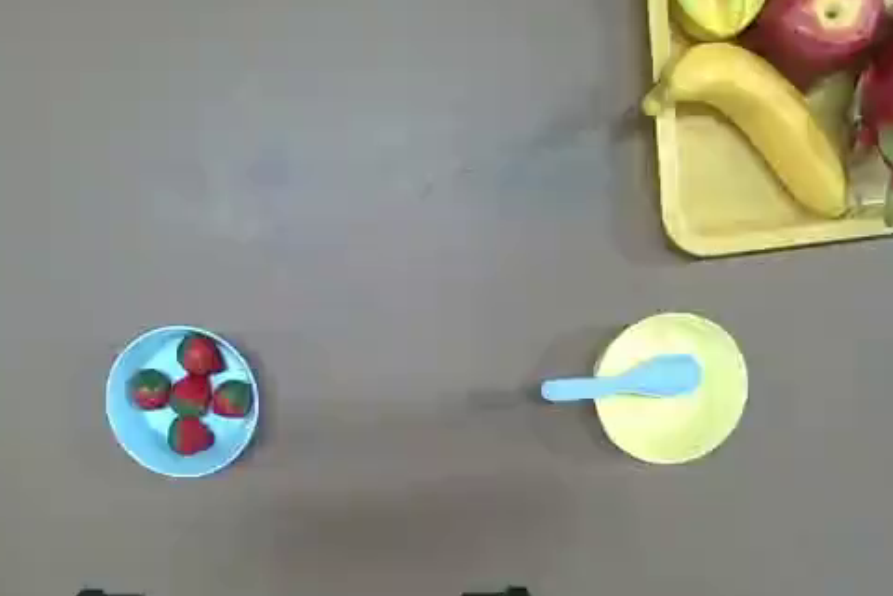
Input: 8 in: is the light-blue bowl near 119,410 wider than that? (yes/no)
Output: no
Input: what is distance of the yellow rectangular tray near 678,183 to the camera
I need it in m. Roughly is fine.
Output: The yellow rectangular tray near 678,183 sits about 0.55 m away.
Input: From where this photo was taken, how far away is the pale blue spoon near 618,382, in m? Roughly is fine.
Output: Close to 0.56 m.
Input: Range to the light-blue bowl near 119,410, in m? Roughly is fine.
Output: The camera is 0.57 m from the light-blue bowl near 119,410.
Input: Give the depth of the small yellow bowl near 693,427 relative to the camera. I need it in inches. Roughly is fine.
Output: That's 23 in.
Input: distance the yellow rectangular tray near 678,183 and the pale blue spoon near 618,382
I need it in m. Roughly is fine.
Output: Best guess: 0.16 m.
